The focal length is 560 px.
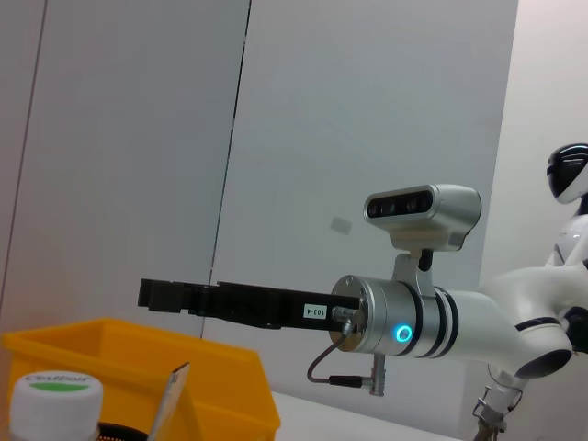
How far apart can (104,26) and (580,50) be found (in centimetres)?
206.0

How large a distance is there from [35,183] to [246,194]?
38.4cm

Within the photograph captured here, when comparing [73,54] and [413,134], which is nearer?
[73,54]

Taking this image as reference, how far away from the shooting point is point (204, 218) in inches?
32.85

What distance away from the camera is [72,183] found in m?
0.57

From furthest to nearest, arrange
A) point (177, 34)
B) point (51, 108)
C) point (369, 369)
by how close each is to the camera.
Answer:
point (369, 369)
point (177, 34)
point (51, 108)

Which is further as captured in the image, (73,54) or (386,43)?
(386,43)

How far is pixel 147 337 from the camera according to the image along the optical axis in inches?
22.79

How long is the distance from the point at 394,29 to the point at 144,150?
16.09 inches

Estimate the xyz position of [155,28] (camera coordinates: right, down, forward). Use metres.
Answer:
(-0.155, -0.228, 0.662)

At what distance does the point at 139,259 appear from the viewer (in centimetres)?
69.1

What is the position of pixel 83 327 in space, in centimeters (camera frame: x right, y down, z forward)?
(-20.4, 10.5, 56.3)

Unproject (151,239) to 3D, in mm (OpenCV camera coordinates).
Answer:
(-173, 21, 709)

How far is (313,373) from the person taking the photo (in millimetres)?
827

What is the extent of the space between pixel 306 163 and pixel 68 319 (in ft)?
1.35

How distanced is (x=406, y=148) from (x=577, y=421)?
174.5cm

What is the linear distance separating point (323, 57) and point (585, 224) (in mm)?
1305

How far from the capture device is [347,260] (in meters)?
0.82

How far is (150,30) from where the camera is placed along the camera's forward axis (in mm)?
653

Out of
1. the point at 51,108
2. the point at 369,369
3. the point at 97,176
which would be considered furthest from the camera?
the point at 369,369

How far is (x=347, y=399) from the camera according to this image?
2.659 ft

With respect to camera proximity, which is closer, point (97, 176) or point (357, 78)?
point (97, 176)

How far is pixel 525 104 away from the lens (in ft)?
7.13
